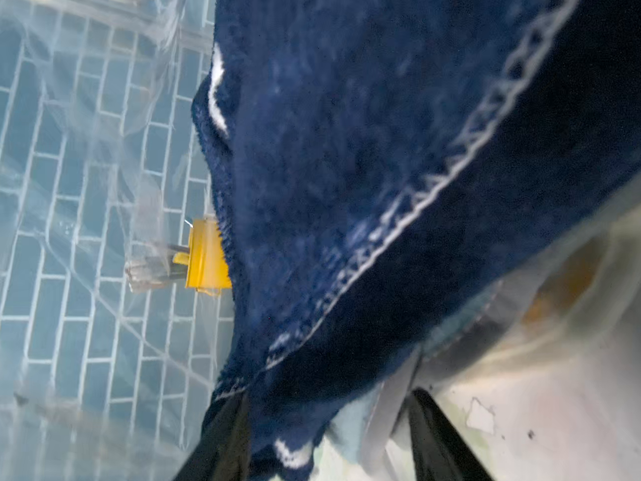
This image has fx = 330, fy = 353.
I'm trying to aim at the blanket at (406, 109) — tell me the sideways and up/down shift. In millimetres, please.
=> It needs 15 mm to the right and 76 mm up.
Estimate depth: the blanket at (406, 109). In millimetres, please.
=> Around 58 mm.
